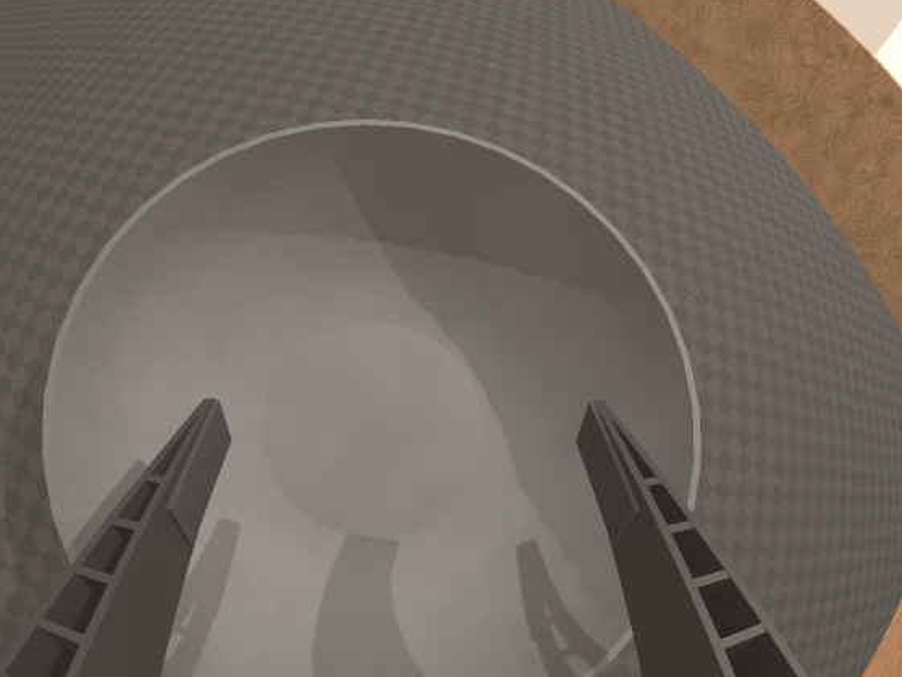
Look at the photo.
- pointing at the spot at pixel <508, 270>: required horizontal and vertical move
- Depth aside, aligning with the spot at pixel <508, 270> needs a move of 40 millimetres to the right and 7 millimetres up.
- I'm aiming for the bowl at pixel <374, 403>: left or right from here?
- For alignment with the bowl, the direction of travel is left.
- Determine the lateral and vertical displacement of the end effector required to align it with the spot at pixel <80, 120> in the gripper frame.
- Before approaching the spot at pixel <80, 120>, the arm must first move 197 millimetres to the left and 70 millimetres up.
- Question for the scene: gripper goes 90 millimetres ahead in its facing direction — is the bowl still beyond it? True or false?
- false
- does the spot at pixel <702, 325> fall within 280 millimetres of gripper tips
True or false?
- true
